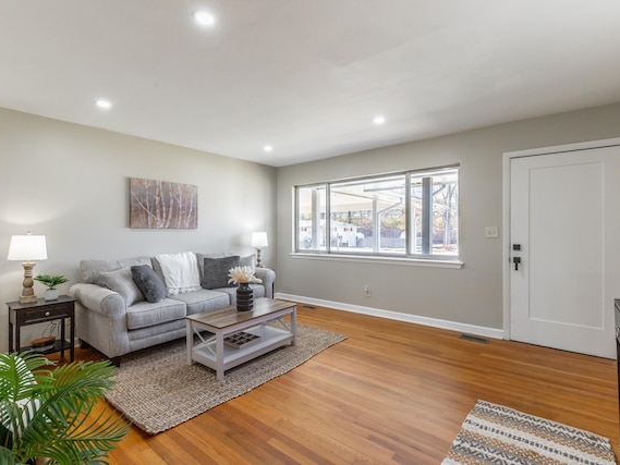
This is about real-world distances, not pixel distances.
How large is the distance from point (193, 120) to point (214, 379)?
8.13 ft

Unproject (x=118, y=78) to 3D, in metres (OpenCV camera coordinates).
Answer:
(-1.44, -1.15, 2.34)

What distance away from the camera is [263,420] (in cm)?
201

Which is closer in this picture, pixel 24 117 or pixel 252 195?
pixel 24 117

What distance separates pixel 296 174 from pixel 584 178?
366cm

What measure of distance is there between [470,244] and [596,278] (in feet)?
3.64

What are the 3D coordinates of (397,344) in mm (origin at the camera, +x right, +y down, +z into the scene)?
(904, 1170, 3342)

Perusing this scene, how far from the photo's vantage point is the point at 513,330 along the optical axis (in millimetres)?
3452

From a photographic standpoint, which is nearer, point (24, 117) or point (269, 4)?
point (269, 4)

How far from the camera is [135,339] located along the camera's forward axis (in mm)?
2817

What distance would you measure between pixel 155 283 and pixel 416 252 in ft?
10.3

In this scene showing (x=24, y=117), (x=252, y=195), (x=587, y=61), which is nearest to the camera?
(x=587, y=61)

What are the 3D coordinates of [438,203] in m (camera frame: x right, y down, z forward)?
(1.61, -0.37, 4.04)

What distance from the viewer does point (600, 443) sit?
1.81 meters

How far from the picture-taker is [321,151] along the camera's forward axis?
181 inches

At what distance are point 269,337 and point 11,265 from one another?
252cm

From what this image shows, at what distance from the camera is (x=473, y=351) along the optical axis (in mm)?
3172

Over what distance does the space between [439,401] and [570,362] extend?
160cm

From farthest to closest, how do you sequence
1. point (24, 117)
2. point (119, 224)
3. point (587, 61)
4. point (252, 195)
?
1. point (252, 195)
2. point (119, 224)
3. point (24, 117)
4. point (587, 61)

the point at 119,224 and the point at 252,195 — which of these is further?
the point at 252,195

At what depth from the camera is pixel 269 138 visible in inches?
154

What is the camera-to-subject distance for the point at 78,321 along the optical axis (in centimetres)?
315

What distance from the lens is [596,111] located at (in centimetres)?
305
